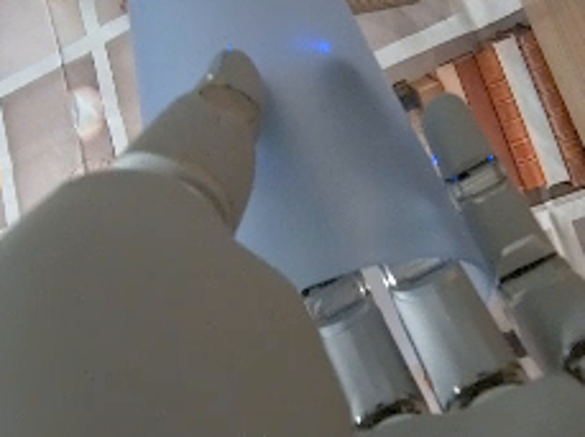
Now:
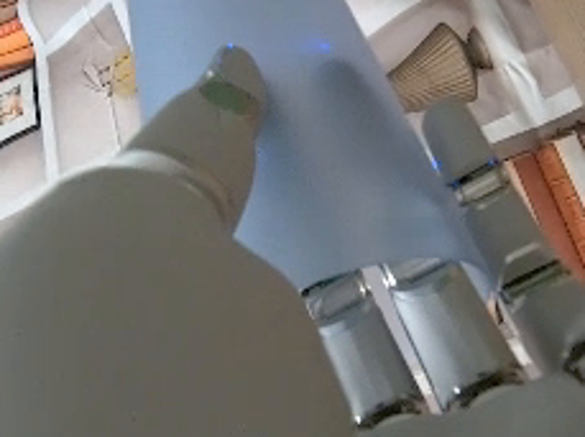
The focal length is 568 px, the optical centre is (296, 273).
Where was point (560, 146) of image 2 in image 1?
[499, 50]
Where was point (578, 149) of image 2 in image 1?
[516, 53]
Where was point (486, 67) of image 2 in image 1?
out of view
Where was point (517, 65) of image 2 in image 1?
out of view
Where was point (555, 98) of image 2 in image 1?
out of view
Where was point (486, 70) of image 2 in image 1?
out of view
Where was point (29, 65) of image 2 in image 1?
out of view
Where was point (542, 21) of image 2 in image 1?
out of view
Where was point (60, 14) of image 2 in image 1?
out of view
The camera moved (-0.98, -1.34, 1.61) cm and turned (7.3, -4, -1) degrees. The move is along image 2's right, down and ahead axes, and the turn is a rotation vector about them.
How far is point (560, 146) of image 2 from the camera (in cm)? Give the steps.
Same point in image 1: (499, 50)
Lens distortion: small, but non-square pixels can throw off triangulation
Depth by eye ≈ 46.0 cm
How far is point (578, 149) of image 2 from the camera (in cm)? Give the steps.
Same point in image 1: (516, 53)
Lens distortion: small, but non-square pixels can throw off triangulation
Depth by eye ≈ 45.5 cm
